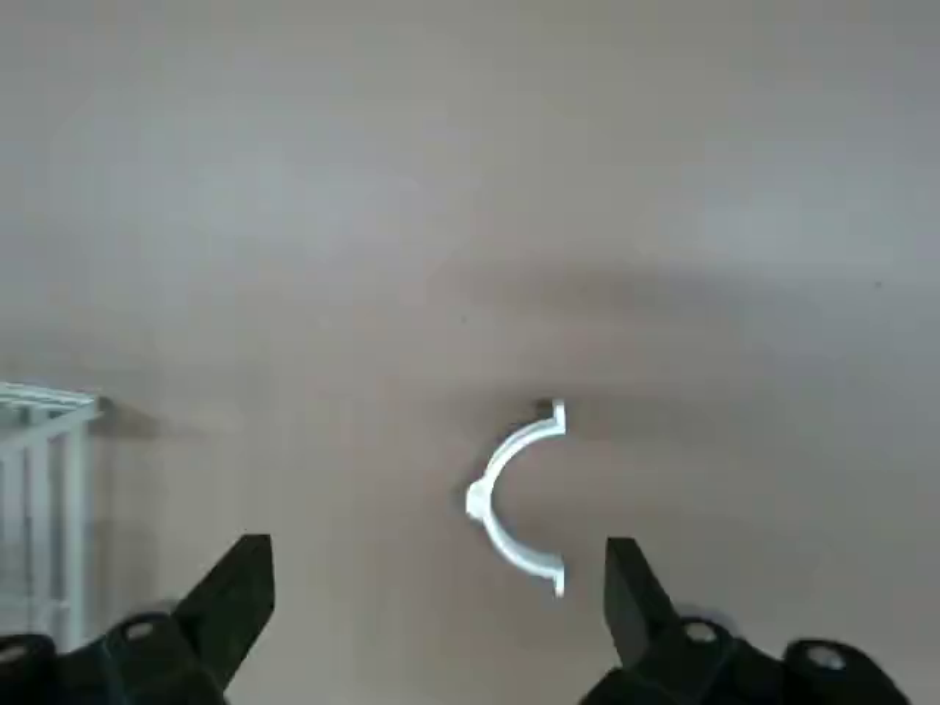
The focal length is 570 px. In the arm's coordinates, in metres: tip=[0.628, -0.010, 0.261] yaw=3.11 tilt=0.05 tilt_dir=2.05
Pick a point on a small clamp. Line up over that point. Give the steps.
Small clamp: at (481, 500)
Going straight down, the gripper lands at: (458, 370)
Error right in the picture ≈ 0.016 m
Error up in the picture ≈ -0.098 m
Picture right, in the arm's axes = (cos(yaw), sin(yaw)) = (cos(3.11), sin(3.11)) = (-1.000, 0.032)
Picture up, in the arm's axes = (-sin(yaw), cos(yaw)) = (-0.032, -1.000)
Move = error right · picture right + error up · picture up = 0.016 · (-1.000, 0.032) + (-0.098) · (-0.032, -1.000) = (-0.013, 0.099) m
Goal = tip + move = (0.628, -0.010) + (-0.013, 0.099) = (0.615, 0.089) m
Distance to move = √((-0.013)² + 0.099²) = 0.100 m
Already lined up (within 0.02 m)? 0.100 ≥ 0.02, so no
